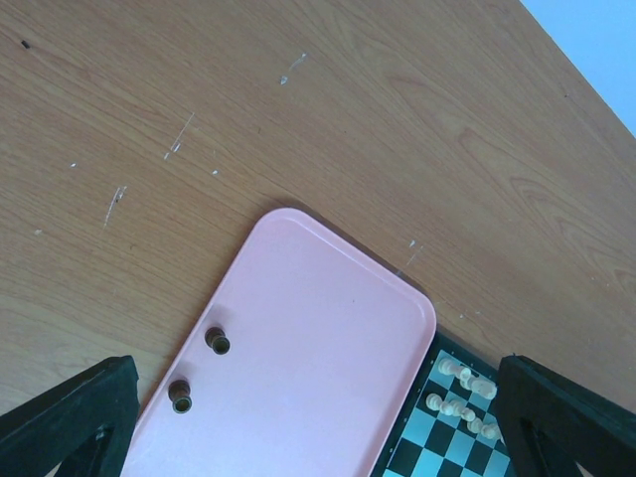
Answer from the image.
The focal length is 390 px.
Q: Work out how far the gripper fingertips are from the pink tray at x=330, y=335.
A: Roughly 27.8 centimetres.
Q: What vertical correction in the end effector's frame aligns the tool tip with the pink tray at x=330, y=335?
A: 16.4 centimetres down.
